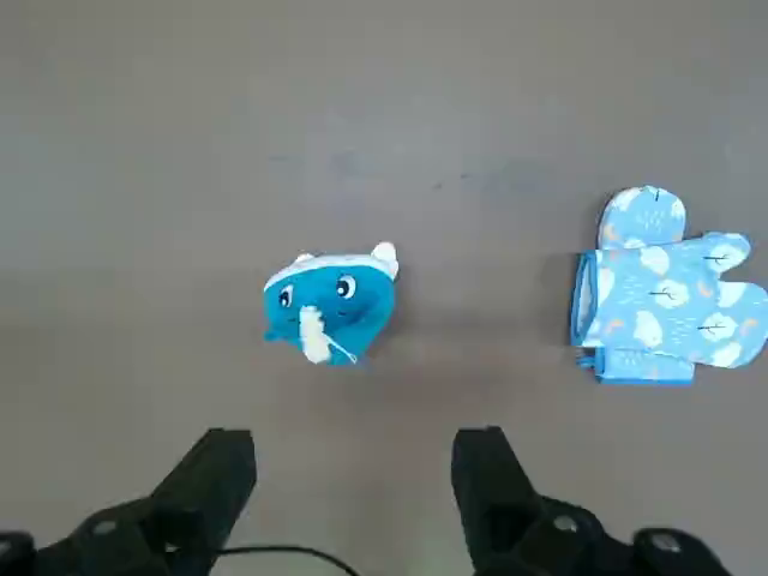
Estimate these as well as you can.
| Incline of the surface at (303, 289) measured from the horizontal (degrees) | 40 |
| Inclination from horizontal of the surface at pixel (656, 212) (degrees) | 4 |
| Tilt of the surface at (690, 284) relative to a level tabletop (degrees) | 13 |
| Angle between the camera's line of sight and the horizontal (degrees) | 82 |
